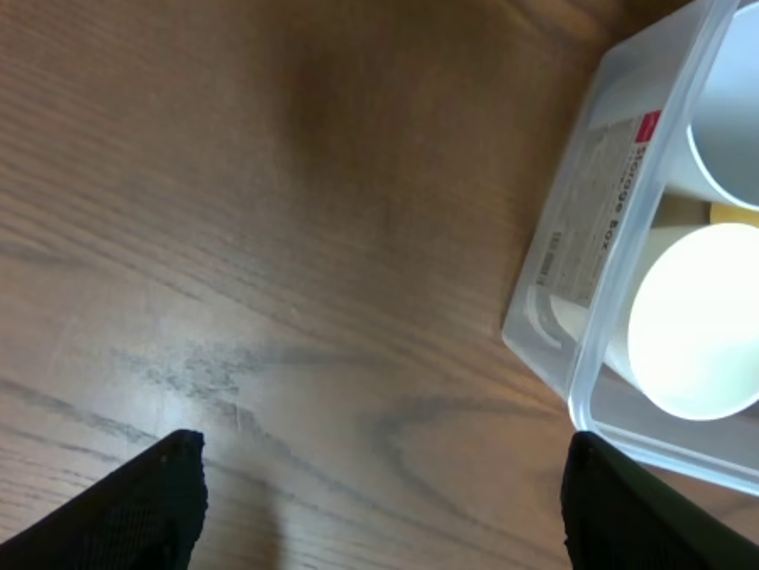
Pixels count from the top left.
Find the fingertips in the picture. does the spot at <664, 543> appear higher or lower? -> lower
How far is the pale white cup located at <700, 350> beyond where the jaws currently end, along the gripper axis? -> 10.7 centimetres
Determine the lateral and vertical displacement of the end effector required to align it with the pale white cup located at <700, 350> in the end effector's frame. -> right: 12.8 centimetres; down: 5.1 centimetres
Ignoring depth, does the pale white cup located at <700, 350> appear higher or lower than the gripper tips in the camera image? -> higher
